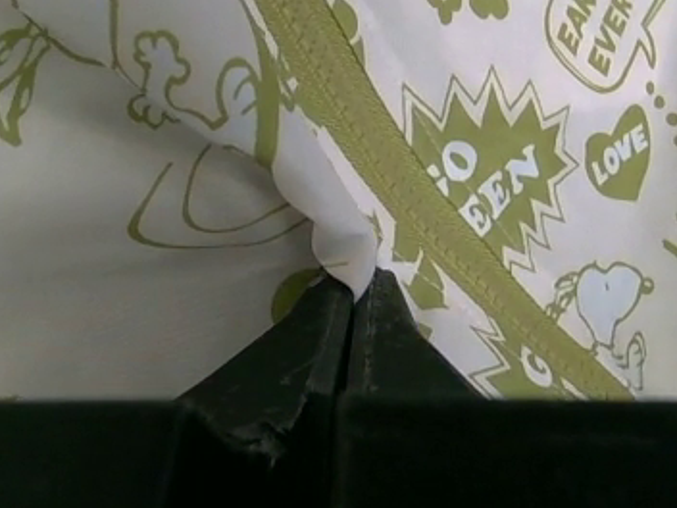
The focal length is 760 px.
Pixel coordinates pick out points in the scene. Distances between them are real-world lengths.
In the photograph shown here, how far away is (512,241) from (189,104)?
8.8cm

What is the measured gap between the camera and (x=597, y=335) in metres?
0.201

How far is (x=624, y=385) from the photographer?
0.203 metres

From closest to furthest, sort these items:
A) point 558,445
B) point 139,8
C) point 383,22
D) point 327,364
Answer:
point 558,445, point 327,364, point 139,8, point 383,22

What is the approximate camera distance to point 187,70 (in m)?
0.134

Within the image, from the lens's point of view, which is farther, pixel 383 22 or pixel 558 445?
pixel 383 22

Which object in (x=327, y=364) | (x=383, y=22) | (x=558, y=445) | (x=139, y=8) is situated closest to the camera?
(x=558, y=445)

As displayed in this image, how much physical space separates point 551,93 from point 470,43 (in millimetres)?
30

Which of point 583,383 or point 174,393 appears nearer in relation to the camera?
point 174,393

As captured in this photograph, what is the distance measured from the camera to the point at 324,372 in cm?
9.2

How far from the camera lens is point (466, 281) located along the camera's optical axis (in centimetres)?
17.1

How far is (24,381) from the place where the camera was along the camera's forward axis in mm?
135

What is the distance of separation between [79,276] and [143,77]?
0.037 metres

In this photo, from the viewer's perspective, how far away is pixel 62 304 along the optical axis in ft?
0.448

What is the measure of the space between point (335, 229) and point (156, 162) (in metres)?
0.035

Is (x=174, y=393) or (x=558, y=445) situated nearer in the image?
(x=558, y=445)

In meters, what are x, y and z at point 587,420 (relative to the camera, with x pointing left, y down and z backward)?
(-0.011, 0.007, -0.034)

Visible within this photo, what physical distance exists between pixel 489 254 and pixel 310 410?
0.108m

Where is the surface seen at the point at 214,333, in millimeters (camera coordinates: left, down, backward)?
(23, 15, -147)

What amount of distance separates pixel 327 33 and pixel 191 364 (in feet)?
0.232

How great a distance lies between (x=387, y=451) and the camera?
33mm

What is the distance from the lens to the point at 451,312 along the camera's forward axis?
6.55 inches

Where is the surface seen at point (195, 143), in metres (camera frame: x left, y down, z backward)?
(0.026, -0.020, -0.139)
